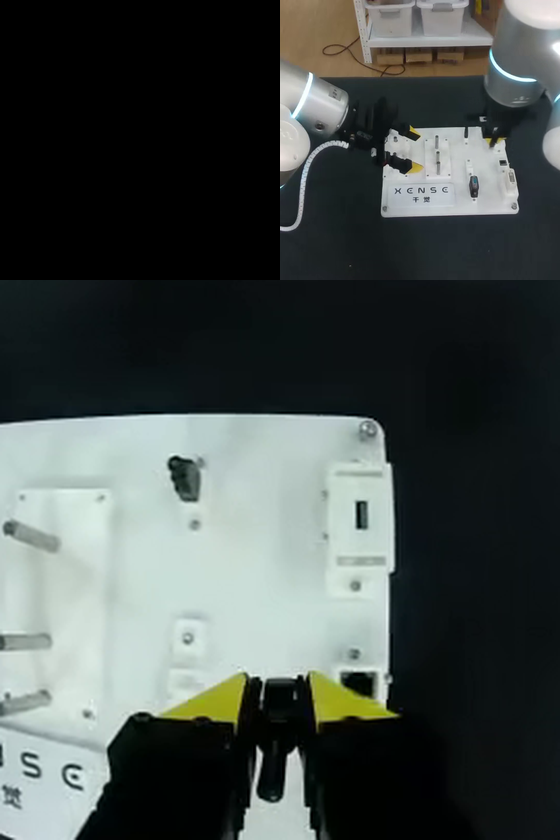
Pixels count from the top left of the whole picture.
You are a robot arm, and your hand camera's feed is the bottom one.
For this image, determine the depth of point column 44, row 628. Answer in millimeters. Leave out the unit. 199
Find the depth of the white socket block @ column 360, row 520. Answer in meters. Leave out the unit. 0.183
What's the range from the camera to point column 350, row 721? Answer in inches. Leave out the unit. 3.4
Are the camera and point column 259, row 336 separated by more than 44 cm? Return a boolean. false
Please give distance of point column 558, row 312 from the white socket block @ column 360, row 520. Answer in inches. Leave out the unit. 9.2
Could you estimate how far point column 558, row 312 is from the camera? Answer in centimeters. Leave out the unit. 22.9
